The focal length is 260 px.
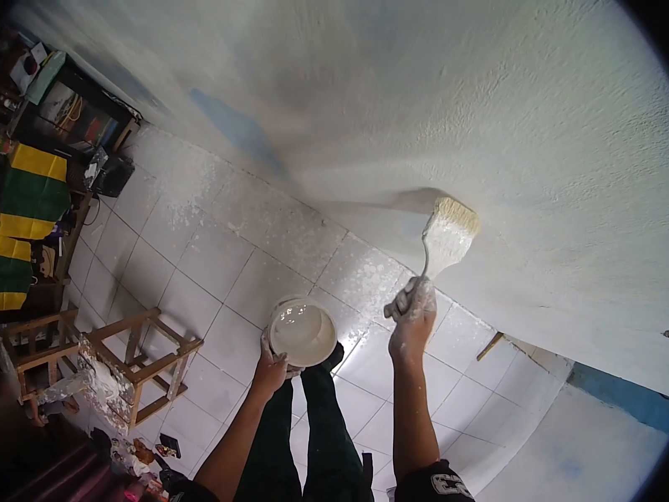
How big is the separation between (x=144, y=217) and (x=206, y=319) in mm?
618

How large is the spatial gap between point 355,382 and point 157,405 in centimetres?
90.0

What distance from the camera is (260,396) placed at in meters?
0.39

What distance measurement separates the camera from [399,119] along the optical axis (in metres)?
0.25

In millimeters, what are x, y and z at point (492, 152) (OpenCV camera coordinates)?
(156, -97, 205)

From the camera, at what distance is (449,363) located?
105.6cm

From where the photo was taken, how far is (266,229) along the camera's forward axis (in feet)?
3.49

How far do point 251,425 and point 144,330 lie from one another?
1.05 meters

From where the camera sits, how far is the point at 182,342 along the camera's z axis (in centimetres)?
90.6

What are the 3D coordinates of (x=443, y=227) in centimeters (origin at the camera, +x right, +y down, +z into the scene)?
(14.5, -3.2, 32.3)

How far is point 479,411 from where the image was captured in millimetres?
1048

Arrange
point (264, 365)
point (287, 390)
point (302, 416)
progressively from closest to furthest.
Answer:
point (264, 365)
point (287, 390)
point (302, 416)

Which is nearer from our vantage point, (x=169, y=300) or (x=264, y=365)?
(x=264, y=365)

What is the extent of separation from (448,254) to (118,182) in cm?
145.3

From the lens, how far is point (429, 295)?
34.0cm

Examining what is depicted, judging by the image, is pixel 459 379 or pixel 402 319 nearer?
pixel 402 319

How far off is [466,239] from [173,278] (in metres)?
1.17

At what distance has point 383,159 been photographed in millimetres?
356

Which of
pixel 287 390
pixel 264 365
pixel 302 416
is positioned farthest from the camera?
pixel 302 416

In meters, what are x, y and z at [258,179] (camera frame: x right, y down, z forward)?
(-0.332, -0.316, 1.069)

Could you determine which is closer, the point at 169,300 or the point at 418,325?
the point at 418,325

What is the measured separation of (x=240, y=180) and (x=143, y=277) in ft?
2.28

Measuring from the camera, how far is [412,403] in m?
0.32
